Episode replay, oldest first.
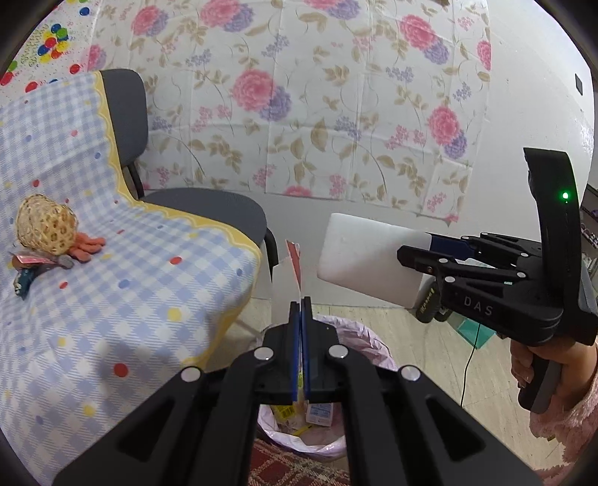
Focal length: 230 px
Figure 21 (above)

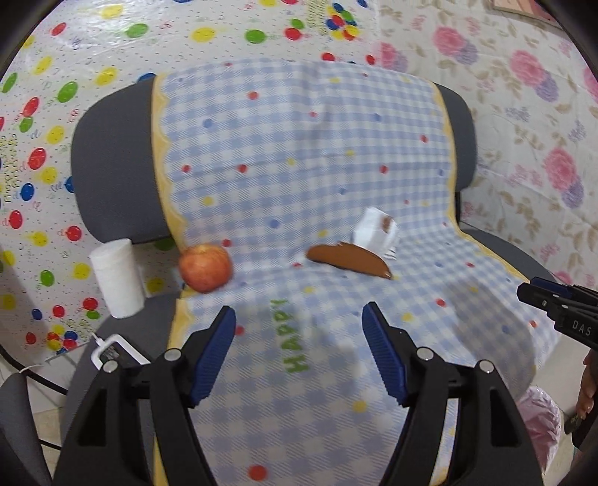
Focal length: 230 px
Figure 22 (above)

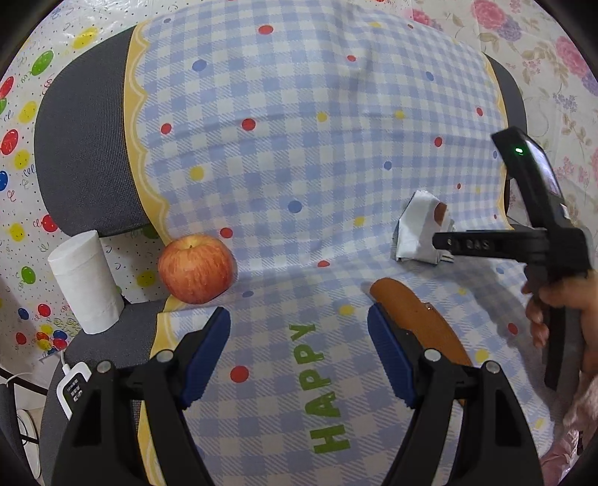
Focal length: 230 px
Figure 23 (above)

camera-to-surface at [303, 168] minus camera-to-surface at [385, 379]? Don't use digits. Nine centimetres.
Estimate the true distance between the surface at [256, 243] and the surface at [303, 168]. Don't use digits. Ten centimetres.
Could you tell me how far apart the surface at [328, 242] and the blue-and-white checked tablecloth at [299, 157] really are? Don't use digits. Eleven centimetres.
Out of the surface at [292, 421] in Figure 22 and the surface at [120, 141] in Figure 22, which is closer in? The surface at [292, 421] in Figure 22.
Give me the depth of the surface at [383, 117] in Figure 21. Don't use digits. Forty-seven centimetres.
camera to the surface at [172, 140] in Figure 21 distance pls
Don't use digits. Fifty-two centimetres.
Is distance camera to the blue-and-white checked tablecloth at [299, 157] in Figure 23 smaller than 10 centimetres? No.
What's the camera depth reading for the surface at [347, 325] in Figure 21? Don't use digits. Forty-four centimetres.
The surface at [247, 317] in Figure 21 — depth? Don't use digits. Seventy-seven centimetres.
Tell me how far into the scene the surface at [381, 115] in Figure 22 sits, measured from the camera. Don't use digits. Thirty-five centimetres.
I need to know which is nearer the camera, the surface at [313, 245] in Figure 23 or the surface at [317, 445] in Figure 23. The surface at [317, 445] in Figure 23.
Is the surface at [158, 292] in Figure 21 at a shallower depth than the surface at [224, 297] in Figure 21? Yes.
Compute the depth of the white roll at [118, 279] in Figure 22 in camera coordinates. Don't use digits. Twenty-six centimetres.
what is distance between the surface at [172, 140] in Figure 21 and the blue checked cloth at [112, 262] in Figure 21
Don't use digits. Forty-four centimetres.
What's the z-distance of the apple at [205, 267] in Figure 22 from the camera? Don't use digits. Thirty centimetres.
